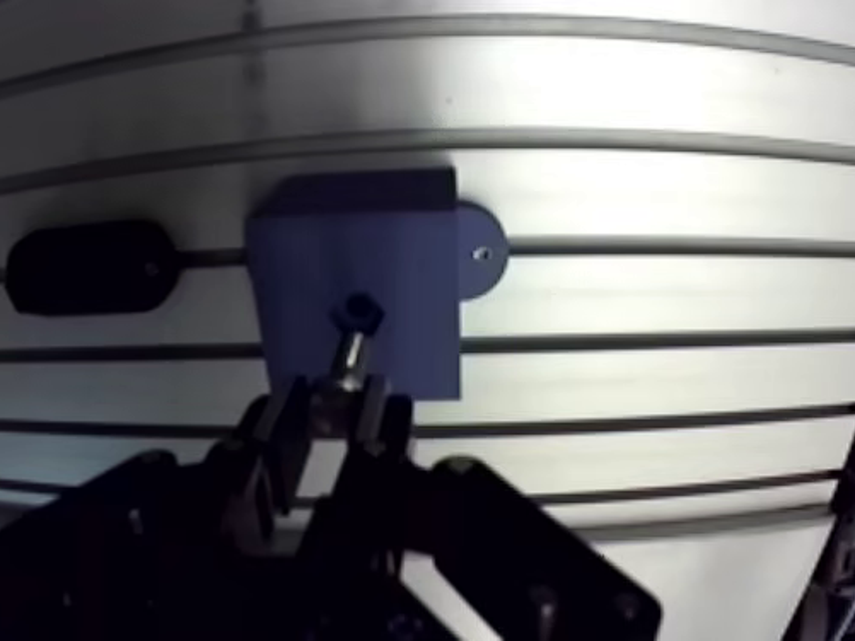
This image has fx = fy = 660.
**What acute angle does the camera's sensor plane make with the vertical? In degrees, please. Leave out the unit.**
64

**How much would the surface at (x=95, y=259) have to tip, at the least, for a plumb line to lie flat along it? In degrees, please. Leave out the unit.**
72

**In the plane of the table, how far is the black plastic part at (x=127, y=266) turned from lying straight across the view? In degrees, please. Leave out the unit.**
0

